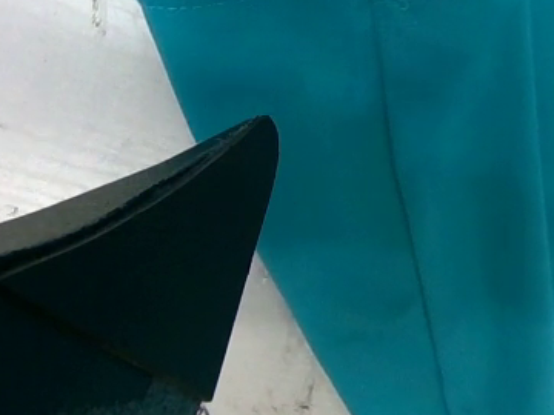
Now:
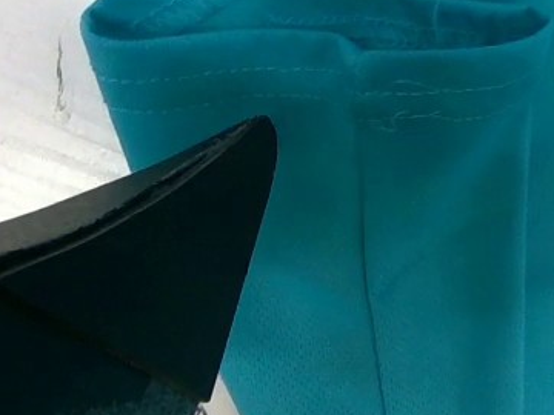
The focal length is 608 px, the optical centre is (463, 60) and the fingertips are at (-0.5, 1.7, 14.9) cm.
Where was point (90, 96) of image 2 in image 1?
[122, 10]
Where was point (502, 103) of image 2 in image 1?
out of view
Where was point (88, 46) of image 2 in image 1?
out of view
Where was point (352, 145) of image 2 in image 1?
[368, 33]
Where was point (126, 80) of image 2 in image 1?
out of view
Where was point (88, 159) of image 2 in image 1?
[124, 71]
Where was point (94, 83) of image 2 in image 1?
out of view
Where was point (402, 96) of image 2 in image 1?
out of view
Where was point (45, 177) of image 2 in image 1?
[86, 92]
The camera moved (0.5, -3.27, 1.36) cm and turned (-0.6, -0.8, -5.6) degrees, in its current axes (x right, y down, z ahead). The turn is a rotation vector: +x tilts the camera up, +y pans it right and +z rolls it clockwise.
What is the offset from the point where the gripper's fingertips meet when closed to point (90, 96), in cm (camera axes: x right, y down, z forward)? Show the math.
Match in image 1: (122, 10)
Lens distortion: small
Corrected for the turn = (122, 10) rotated by (0.6, 0.8, 5.6) degrees = (139, -28)
Disparity in y = -28 - 96 = -124 px
Pixels from centre = -28 - 60 = -88 px
Depth = (focal length * move down - pixels from centre * move ahead) / disparity = (608 * (-3.27) - (-88) * 1.36) / (-124) = (-1988.16 - (-119.68)) / (-124) = -1868.48 / (-124) = 15.1 cm
Right of the camera = (x - centre x) * depth / focal length = (90 - 463) * 15.1 / 608 = -9.3 cm
Down from the camera = (y - centre y) * depth / focal length = (96 - 60) * 15.1 / 608 = 0.9 cm
From the fingertips = (right, down, depth) - fingertips = (-9.3, 0.9, 15.1) - (-0.5, 1.7, 14.9) = (-8.8, -0.8, 0.2) cm
Between the fingers? no
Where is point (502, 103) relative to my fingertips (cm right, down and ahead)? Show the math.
Match in image 1: out of view, so can't triangulate
Estimated depth ~ 16.4 cm
Right of the camera = (x - centre x) * depth / focal length = (502 - 463) * 16.4 / 608 = 1.1 cm
Down from the camera = (y - centre y) * depth / focal length = (103 - 60) * 16.4 / 608 = 1.2 cm
From the fingertips = (right, down, depth) - fingertips = (1.1, 1.2, 16.4) - (-0.5, 1.7, 14.9) = (1.6, -0.5, 1.5) cm
Between the fingers? maybe
